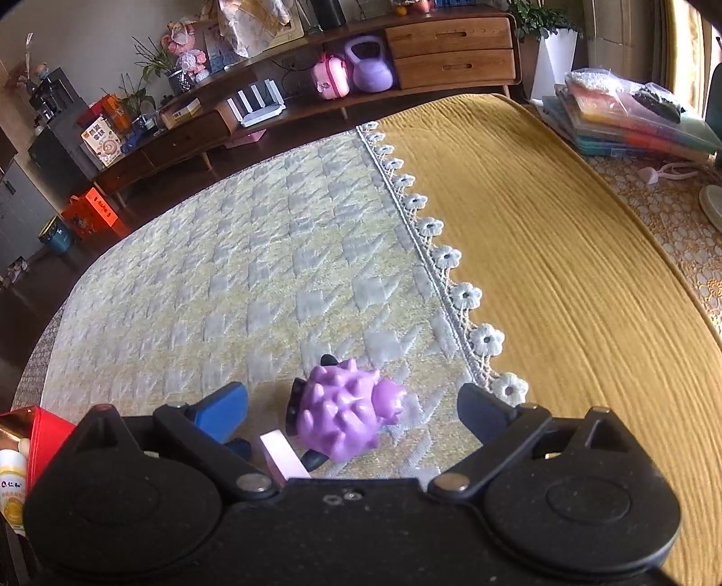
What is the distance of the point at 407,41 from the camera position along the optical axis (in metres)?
0.992

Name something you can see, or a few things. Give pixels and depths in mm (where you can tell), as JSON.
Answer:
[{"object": "red box", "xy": [41, 437]}, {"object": "yellow cloth", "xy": [564, 271], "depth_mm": 196}, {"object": "pink ribbed block", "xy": [282, 455], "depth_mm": 146}, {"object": "purple spiky toy", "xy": [345, 419], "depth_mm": 145}]

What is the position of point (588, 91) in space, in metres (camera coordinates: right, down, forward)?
(0.257, -0.239, 0.243)

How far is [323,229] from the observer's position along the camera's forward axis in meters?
0.286

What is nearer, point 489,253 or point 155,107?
point 489,253

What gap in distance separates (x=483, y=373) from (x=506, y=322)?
3.7 cm

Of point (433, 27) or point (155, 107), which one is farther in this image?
point (155, 107)

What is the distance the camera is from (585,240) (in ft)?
0.670

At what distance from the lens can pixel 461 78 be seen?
1.089m

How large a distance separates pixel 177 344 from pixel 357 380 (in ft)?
0.628

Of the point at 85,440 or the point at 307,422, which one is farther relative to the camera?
the point at 307,422

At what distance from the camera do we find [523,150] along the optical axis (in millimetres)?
279

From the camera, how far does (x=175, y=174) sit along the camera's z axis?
1795 mm

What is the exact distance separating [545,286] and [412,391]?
111 millimetres

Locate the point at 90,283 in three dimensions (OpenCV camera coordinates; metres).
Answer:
(-0.381, -0.037, 0.375)

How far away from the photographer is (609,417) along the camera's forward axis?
7.2cm

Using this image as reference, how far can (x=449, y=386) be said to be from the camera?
0.181m

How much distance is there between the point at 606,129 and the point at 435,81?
1169 millimetres
